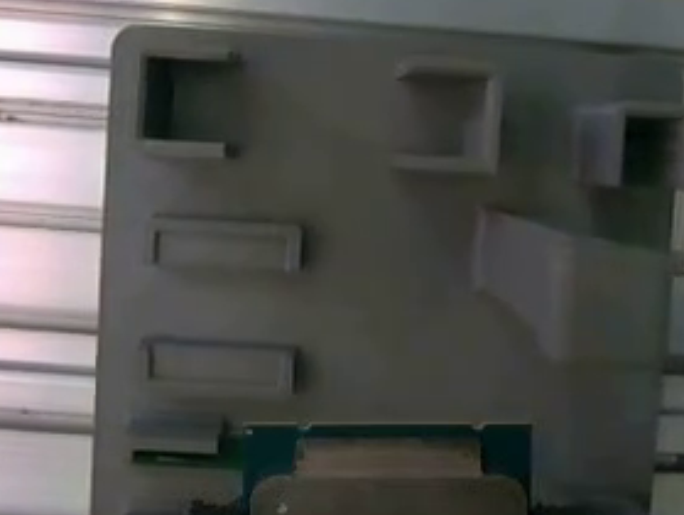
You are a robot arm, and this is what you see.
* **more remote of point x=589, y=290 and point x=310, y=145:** point x=310, y=145
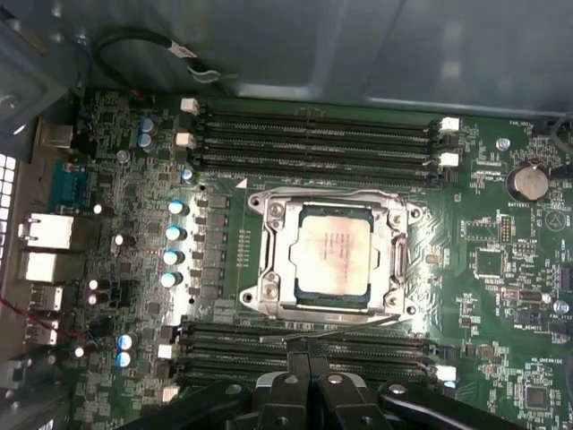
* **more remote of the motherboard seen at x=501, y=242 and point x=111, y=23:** the motherboard seen at x=501, y=242
